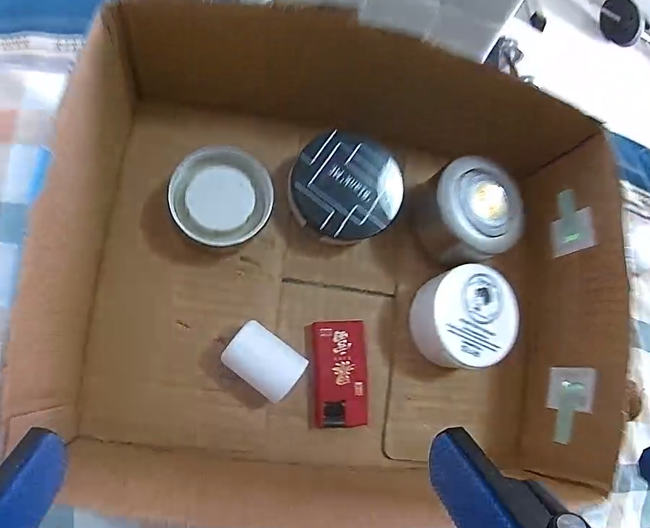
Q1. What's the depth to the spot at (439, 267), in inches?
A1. 12.8 in

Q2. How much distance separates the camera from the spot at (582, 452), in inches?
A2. 9.6 in

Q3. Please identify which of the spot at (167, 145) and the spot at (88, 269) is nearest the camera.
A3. The spot at (88, 269)

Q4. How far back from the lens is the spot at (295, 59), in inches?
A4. 10.0 in

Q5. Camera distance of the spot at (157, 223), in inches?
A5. 10.9 in

